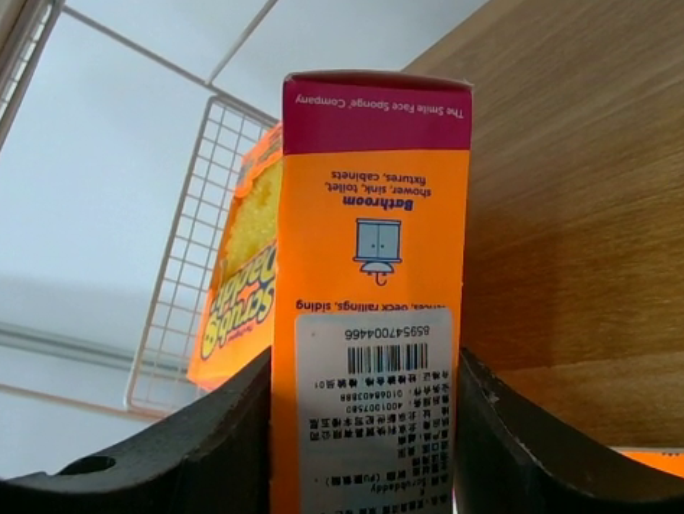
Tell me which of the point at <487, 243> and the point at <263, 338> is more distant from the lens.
point at <263, 338>
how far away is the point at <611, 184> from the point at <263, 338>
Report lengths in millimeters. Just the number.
139
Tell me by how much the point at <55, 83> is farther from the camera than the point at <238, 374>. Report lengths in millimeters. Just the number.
389
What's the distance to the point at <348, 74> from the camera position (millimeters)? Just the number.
108
